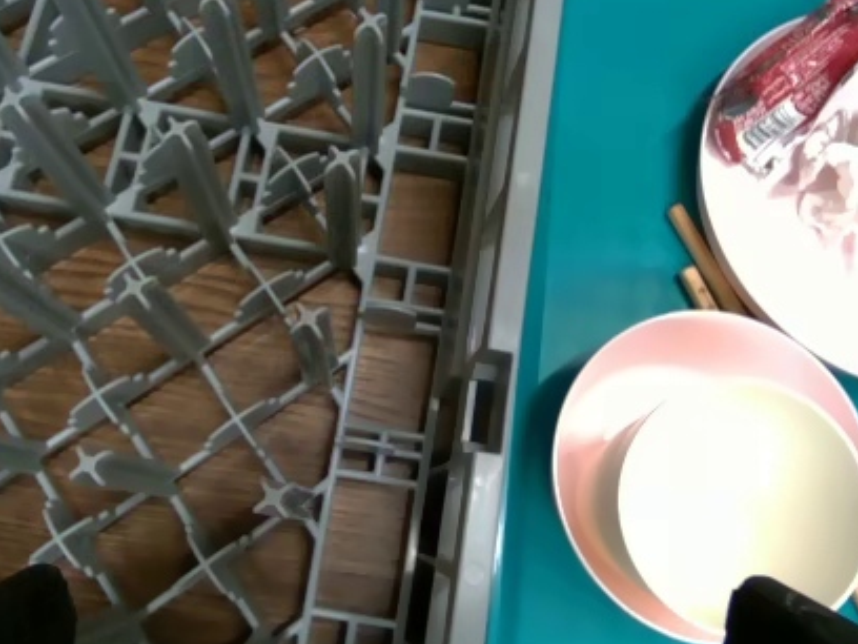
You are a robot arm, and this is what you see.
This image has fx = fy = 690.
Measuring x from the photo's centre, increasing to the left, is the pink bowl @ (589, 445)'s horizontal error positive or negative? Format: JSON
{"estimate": "negative"}
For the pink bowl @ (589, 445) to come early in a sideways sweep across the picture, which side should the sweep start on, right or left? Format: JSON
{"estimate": "right"}
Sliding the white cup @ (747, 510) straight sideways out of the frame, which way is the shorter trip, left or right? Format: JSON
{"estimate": "right"}
